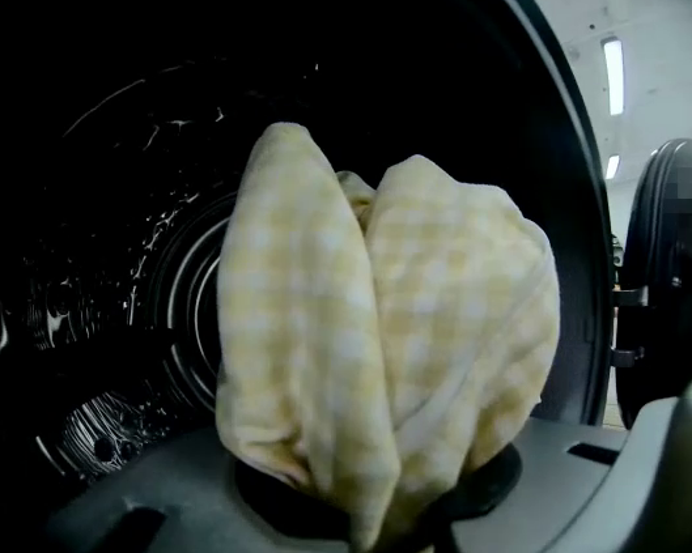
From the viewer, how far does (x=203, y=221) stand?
13.05 inches

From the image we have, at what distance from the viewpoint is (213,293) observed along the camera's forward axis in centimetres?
36.7

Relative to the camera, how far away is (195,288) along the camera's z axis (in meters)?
0.34

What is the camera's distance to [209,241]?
0.35 metres

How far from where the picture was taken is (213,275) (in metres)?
0.37

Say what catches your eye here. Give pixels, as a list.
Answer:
- dark steel drum (115,301)
- cloth (389,351)

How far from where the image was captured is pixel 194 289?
13.45 inches

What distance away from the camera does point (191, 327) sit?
33.1cm

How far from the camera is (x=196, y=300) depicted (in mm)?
345
